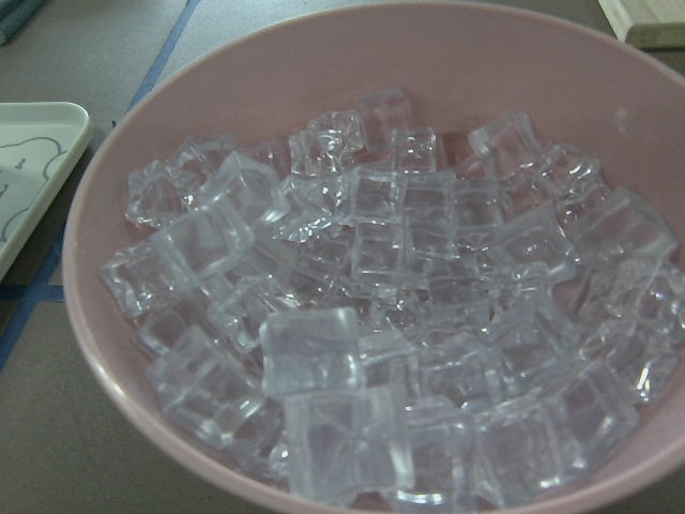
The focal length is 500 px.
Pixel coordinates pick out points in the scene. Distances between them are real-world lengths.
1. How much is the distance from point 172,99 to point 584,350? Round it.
7 inches
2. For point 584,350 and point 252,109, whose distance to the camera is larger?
point 252,109
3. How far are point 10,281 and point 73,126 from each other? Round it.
5 inches
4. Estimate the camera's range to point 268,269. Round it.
7 inches
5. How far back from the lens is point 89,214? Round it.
6 inches
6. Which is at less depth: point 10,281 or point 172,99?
point 172,99
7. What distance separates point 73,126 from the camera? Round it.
13 inches
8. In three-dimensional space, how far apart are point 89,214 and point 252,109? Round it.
3 inches
